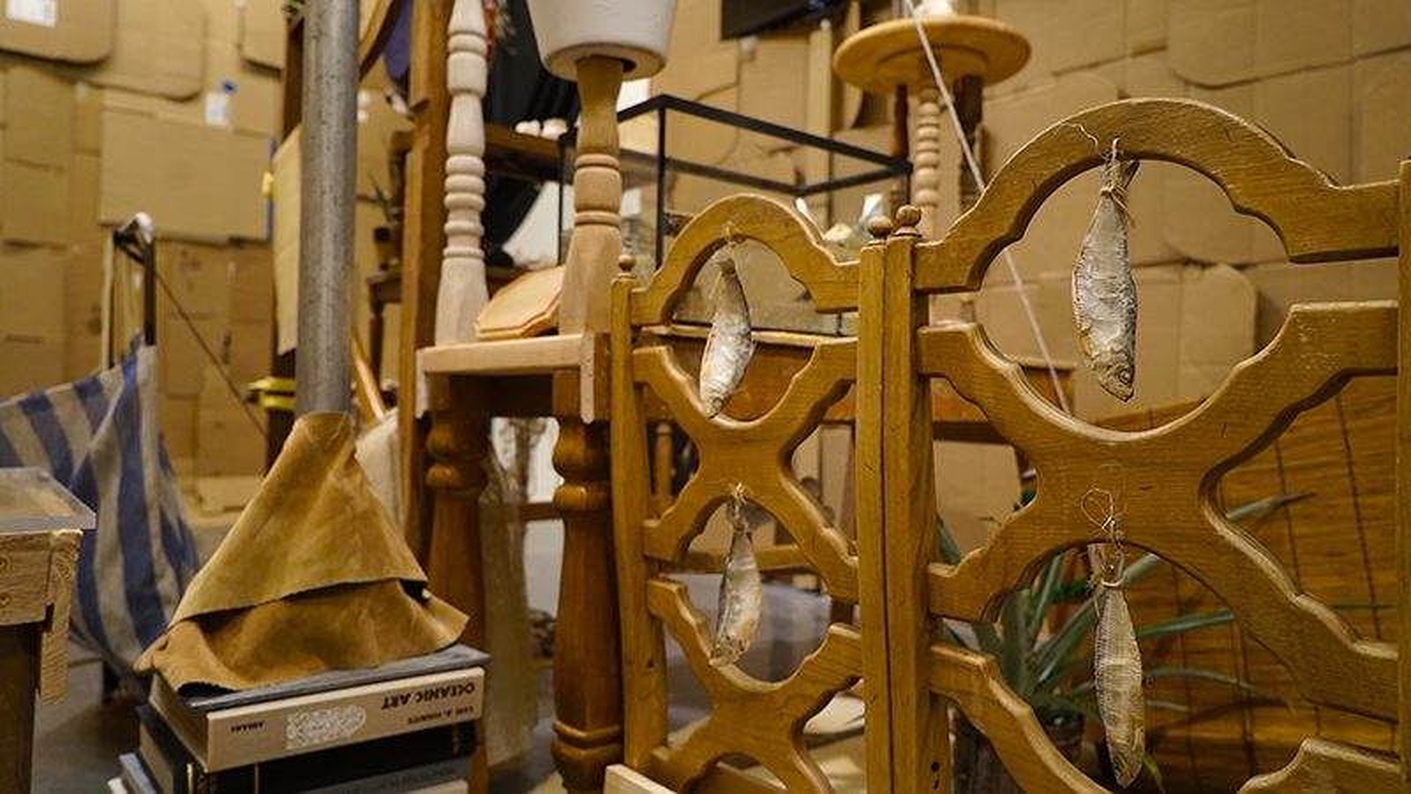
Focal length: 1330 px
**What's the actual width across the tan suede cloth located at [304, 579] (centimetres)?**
33.0 centimetres

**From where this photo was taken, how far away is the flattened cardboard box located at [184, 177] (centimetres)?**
426.3 centimetres

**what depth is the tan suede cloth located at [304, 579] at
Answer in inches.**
62.2 inches

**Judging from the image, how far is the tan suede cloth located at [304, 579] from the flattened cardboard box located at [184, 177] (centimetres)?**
307.9 centimetres

